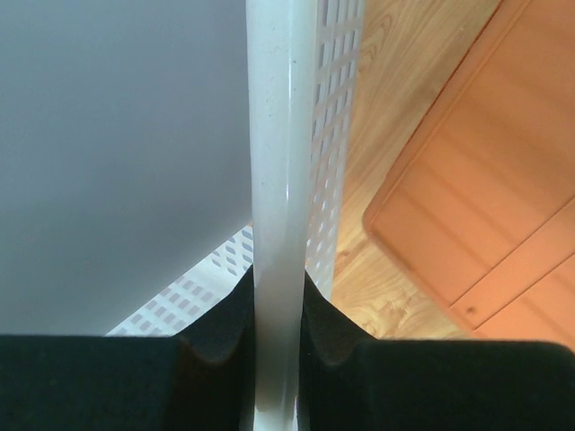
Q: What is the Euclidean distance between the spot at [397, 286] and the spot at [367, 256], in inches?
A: 1.9 inches.
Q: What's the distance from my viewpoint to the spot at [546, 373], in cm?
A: 3.4 centimetres.
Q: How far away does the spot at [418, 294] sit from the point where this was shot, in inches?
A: 16.7 inches.
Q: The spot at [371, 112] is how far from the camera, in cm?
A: 40.6 centimetres.
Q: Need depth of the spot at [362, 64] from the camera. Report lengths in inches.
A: 15.7 inches.
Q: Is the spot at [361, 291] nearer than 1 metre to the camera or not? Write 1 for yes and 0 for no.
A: 1
